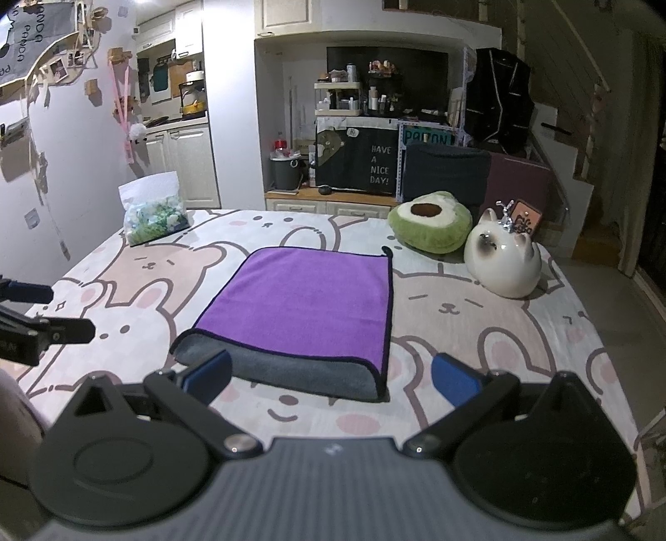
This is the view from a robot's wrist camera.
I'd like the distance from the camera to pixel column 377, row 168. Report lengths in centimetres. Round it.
approx. 217 cm
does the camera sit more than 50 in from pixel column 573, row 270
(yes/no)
yes
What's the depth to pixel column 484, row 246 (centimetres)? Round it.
approx. 52 cm
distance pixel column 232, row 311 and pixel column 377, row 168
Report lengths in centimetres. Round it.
approx. 197 cm
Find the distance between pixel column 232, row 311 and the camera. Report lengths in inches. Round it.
approx. 19 in
